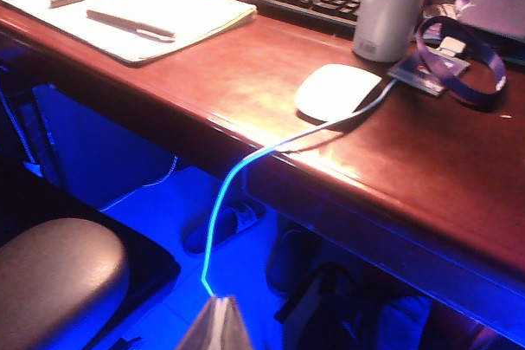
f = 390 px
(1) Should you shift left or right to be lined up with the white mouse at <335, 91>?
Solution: right
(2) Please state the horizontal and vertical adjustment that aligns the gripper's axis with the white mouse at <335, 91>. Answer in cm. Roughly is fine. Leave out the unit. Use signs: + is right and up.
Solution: 8, -6
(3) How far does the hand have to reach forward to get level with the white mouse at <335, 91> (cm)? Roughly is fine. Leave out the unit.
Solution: 29
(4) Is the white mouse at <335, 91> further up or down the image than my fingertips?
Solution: up
